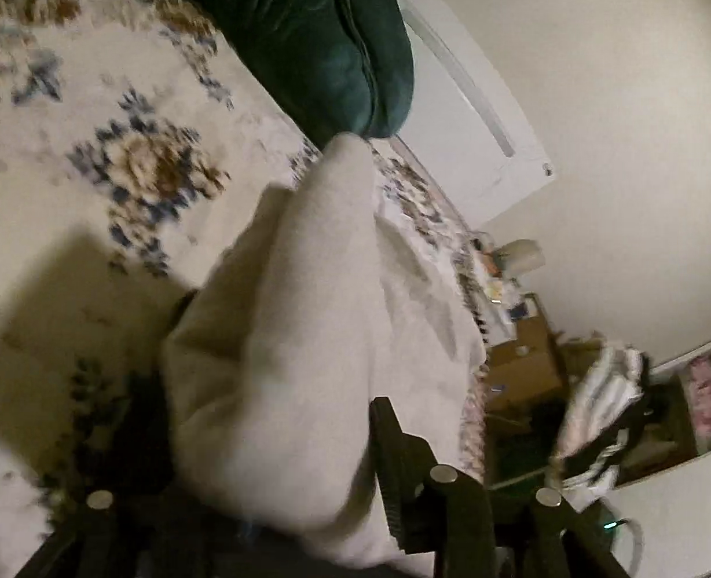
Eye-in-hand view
Input: the camera and the point at (464, 130) less than 170 centimetres apart? True or false?
Output: True.
Input: the camera and the dark green pillow at pixel (305, 19) less than 30 centimetres apart? True or false?
Output: False.
Input: the camera and the white door at pixel (468, 130) less than 70 centimetres apart? True or false?
Output: False.
